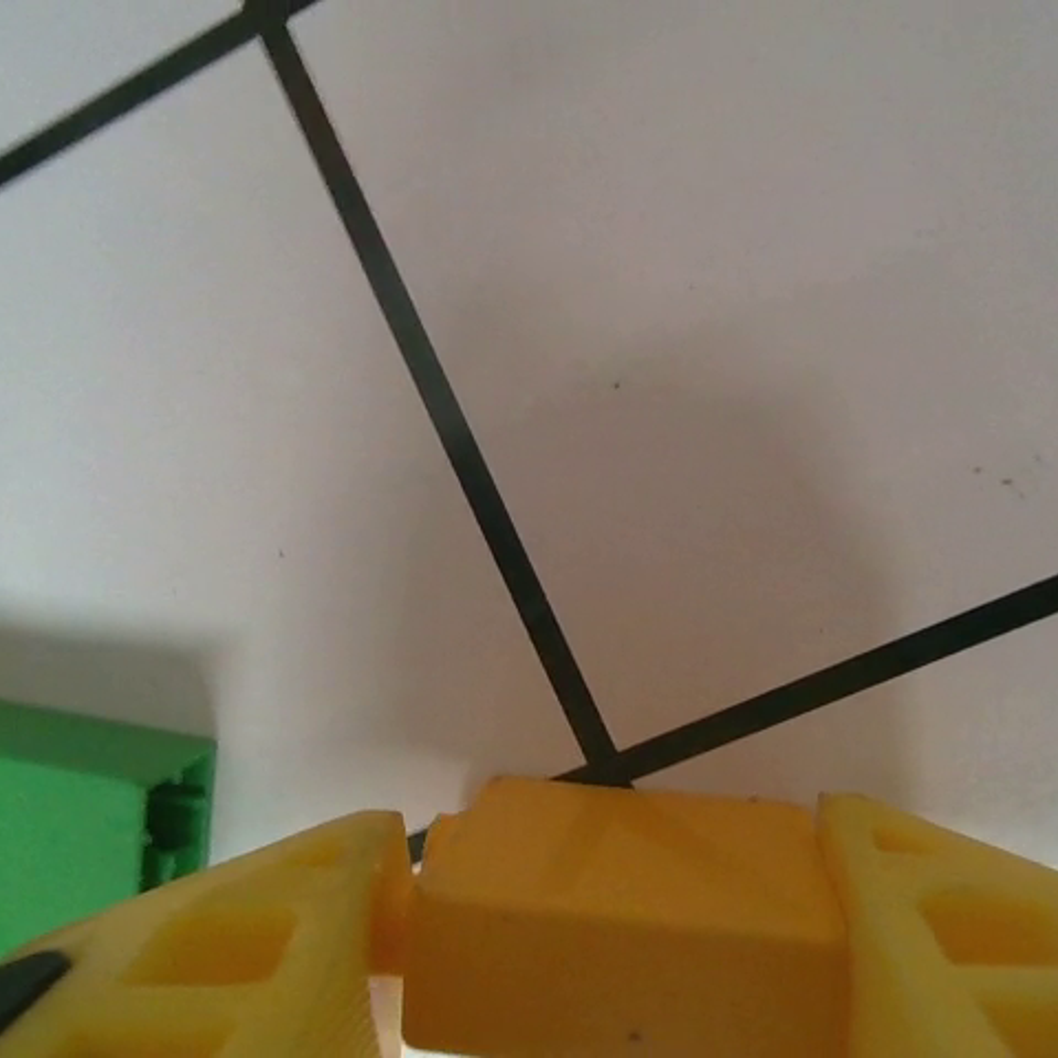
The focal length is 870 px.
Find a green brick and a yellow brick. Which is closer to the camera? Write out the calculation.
Green brick: at (25, 816), depth ≈ 10.0 cm
Yellow brick: at (589, 920), depth ≈ 7.5 cm
Compare the depths: 7.5 < 10.0
Closer: yellow brick
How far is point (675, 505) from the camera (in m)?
0.102
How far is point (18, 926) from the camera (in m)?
0.102
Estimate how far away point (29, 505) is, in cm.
11.3
